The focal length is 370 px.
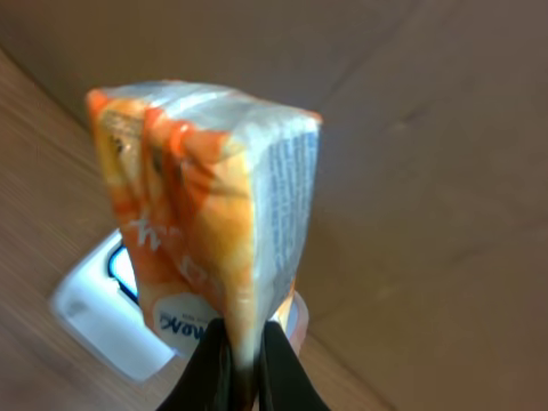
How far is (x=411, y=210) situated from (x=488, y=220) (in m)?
0.045

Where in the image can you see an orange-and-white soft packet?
(207, 195)

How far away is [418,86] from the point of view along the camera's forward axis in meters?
0.212

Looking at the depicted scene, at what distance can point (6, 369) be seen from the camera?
9.41 inches

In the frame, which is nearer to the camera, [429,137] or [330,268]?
[429,137]

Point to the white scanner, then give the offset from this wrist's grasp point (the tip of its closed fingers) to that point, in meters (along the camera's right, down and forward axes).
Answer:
[104,314], offset (-0.108, 0.039, 0.148)

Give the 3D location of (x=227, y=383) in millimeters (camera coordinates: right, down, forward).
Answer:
(-9, 36, 74)

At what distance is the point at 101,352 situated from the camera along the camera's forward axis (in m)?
0.271

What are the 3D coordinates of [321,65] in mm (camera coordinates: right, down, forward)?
(29, -86, 230)

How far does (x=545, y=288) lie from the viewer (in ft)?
0.812

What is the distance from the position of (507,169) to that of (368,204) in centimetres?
8.7

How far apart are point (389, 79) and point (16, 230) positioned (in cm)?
29.6

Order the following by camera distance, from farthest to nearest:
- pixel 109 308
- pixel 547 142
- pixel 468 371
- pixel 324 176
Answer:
pixel 468 371, pixel 324 176, pixel 109 308, pixel 547 142

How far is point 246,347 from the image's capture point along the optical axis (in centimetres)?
8.1

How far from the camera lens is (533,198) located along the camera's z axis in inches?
8.62

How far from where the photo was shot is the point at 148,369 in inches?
9.89

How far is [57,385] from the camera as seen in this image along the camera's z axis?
0.250m

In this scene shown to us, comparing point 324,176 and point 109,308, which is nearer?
point 109,308

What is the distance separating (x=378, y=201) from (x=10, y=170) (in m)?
0.304
